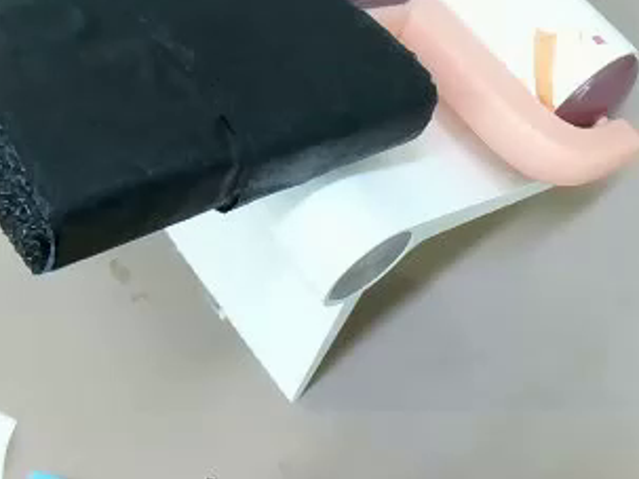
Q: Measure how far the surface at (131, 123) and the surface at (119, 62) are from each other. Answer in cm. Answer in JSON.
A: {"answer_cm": 1.4}
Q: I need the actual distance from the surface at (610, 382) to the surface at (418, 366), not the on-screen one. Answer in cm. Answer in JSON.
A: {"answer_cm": 6.0}
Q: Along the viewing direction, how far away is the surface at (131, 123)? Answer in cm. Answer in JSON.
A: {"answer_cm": 12.0}
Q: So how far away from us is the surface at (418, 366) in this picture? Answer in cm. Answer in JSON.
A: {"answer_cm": 23.4}
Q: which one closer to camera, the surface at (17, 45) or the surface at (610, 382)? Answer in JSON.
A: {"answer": "surface at (17, 45)"}
